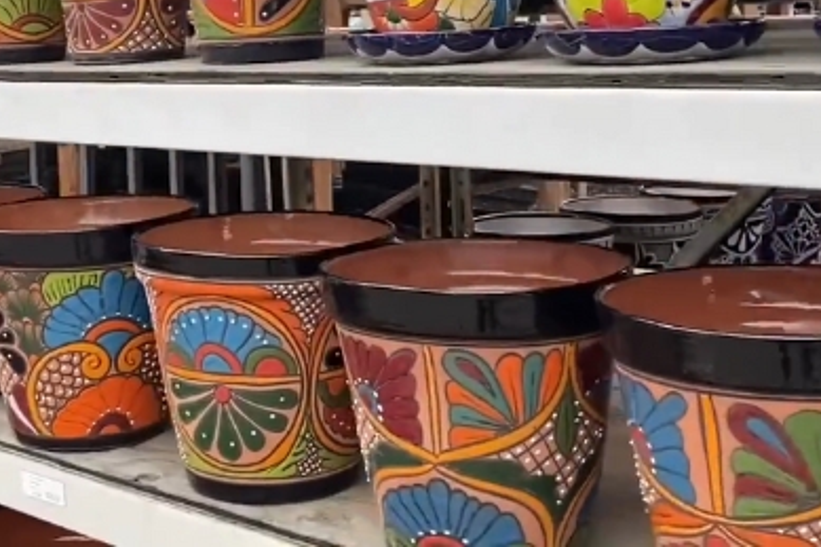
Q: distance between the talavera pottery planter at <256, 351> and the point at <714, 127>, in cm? Somewhere around 72.9 centimetres.
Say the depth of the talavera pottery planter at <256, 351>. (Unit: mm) Estimated at 2539 millimetres.
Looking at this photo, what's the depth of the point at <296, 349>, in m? Its depth is about 2.537 metres.
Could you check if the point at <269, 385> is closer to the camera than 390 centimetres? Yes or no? yes
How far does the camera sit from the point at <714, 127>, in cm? It's 201.5 centimetres away.
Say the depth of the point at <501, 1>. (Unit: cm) Estimated at 243.9 centimetres.
